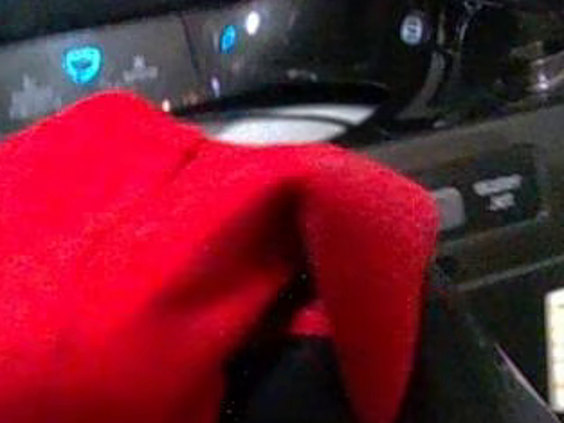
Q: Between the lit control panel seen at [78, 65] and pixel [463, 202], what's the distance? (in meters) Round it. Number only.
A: 0.42
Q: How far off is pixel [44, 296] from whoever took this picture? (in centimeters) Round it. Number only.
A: 7
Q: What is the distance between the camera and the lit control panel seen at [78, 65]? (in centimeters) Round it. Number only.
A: 58
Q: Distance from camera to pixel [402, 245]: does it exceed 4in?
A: no
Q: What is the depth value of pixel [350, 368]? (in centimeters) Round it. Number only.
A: 7
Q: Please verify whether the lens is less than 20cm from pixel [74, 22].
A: no
